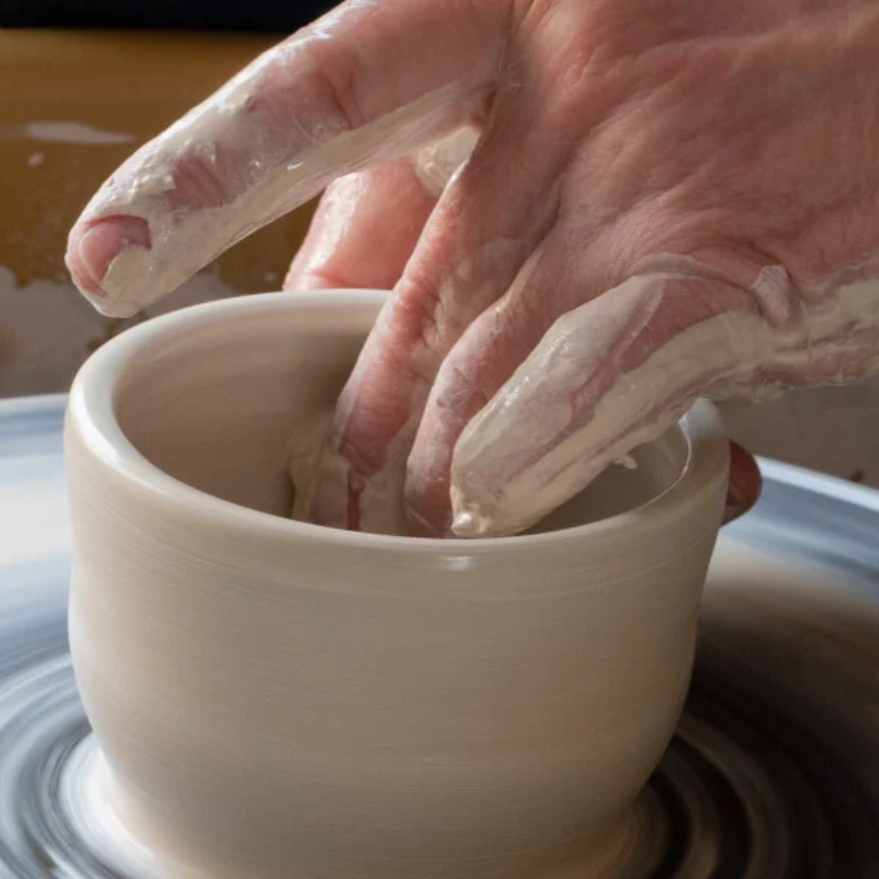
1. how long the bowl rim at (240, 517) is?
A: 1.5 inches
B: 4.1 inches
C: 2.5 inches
B
